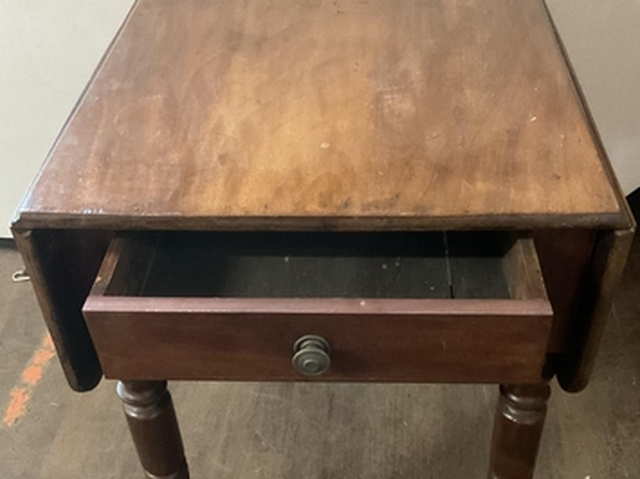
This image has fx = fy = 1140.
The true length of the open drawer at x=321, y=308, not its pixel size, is forty-two centimetres.
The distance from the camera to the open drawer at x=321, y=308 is ninety-nine centimetres.
